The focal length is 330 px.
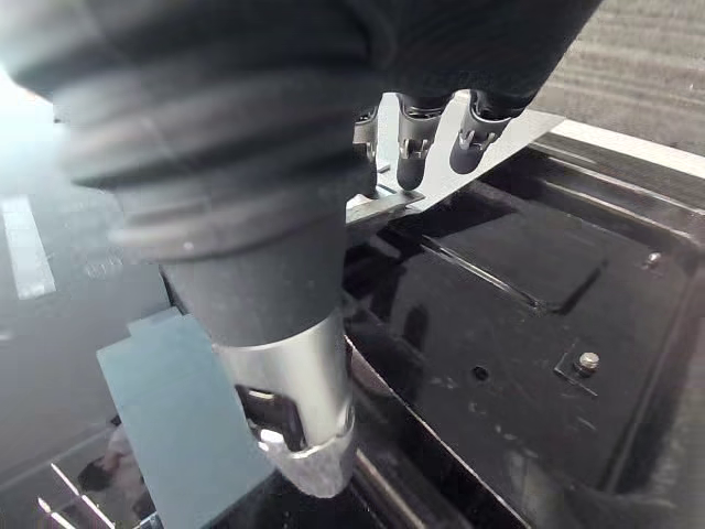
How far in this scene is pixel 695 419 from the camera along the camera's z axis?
123 millimetres

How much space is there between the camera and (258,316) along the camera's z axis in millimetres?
60

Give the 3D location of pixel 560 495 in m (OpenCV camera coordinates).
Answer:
(0.071, 0.071, 0.109)

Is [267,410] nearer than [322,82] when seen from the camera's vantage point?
No

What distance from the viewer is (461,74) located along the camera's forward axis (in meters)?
0.07

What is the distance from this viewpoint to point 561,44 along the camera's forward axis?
69 mm

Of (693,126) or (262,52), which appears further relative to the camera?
(693,126)

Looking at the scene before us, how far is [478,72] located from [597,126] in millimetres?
627

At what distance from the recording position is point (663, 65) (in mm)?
445

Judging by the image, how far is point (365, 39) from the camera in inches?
1.98

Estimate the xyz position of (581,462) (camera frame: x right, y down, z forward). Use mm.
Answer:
(81, 63, 114)

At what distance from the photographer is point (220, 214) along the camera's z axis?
0.05 metres

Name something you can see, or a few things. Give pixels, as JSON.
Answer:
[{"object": "dishwasher door", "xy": [518, 265]}]

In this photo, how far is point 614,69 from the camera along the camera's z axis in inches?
19.11

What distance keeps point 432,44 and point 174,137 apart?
0.157ft

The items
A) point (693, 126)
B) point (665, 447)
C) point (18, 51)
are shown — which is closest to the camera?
point (18, 51)

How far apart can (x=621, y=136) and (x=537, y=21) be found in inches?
22.16
